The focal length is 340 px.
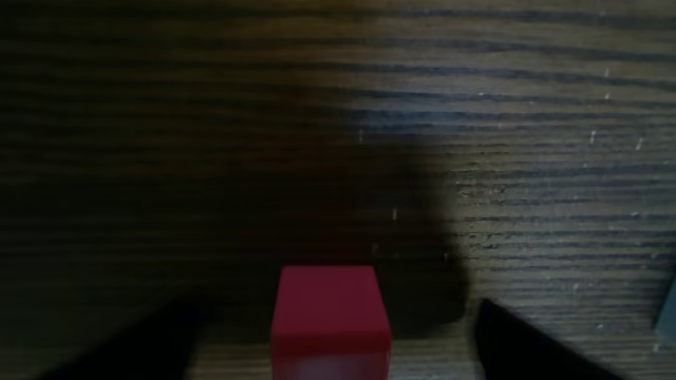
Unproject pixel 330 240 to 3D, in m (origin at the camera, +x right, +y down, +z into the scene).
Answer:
(0.000, 0.014, 0.095)

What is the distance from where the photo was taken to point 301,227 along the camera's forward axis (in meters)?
0.093

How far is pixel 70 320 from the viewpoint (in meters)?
0.100

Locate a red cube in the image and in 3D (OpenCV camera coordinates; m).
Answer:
(330, 323), at (0.000, 0.029, 0.074)

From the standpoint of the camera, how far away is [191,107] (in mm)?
84

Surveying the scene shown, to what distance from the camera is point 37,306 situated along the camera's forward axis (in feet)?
0.324

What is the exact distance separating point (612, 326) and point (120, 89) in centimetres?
15.6

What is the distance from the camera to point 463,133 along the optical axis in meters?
0.087

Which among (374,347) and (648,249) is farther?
(648,249)

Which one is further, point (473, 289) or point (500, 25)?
point (473, 289)

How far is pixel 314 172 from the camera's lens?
0.089 metres

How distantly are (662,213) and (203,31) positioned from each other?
131 millimetres

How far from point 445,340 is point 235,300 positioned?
65mm

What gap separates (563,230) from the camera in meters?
0.096

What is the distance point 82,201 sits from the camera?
9.0 cm

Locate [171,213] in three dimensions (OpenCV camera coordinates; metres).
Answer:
(-0.042, 0.006, 0.091)

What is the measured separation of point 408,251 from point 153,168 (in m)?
0.072
